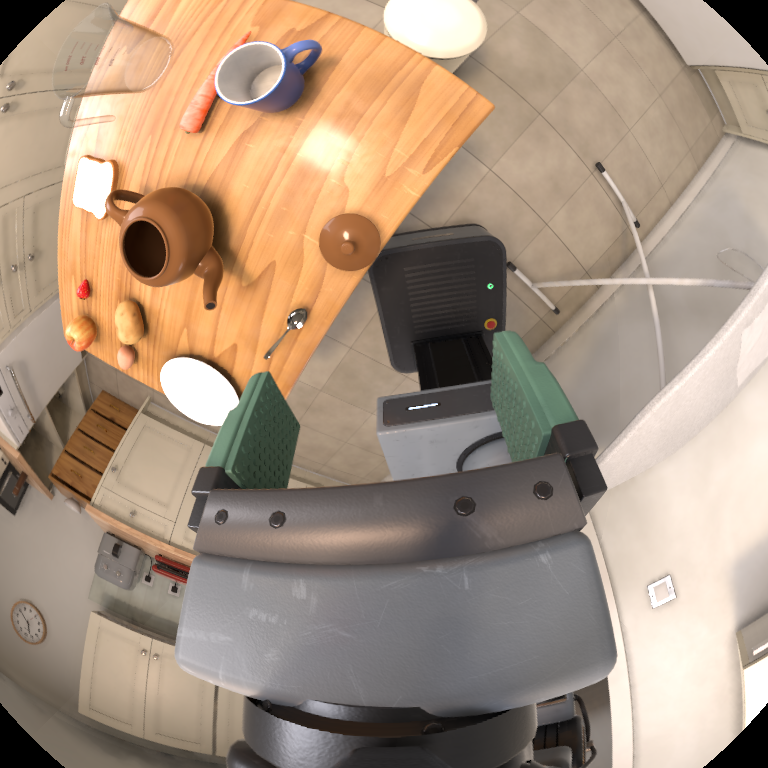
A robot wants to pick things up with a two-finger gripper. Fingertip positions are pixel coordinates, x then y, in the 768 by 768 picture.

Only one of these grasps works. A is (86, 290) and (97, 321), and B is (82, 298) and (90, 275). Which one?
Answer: B

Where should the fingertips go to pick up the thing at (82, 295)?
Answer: [[80, 271], [91, 304]]

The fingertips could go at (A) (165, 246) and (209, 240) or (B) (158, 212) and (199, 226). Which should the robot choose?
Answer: A

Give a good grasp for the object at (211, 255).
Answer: [[163, 251], [187, 293]]

